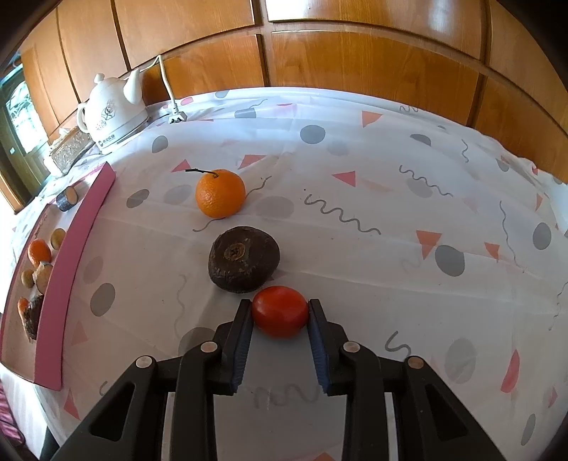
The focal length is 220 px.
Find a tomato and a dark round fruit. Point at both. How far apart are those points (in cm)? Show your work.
Tomato: pixel (280, 311), depth ≈ 10.4 cm
Dark round fruit: pixel (243, 264), depth ≈ 12.2 cm
Difference in the image plane ≈ 3.0 cm
Depth difference = 12.2 - 10.4 = 1.8 cm
Total distance = sqrt(difference in the image plane^2 + depth difference^2) = sqrt(3.0^2 + 1.8^2) = 3.5 cm
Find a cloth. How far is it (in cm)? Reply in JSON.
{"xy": [390, 177], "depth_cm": 19.2}
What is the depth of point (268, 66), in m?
0.292
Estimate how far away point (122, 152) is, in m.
0.266
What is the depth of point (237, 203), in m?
0.165
